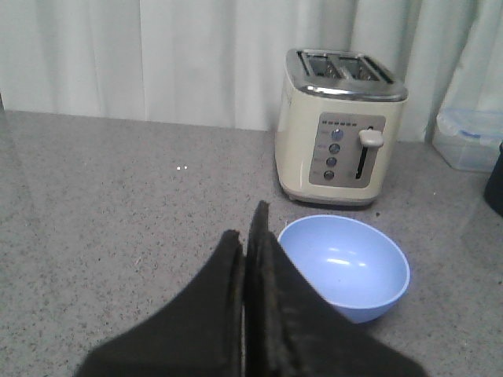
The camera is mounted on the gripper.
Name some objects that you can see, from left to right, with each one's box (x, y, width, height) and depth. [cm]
1. cream toaster: [275, 49, 133, 157]; 48.7 cm
2. light blue bowl: [278, 215, 132, 108]; 44.1 cm
3. clear plastic container: [433, 108, 70, 64]; 66.0 cm

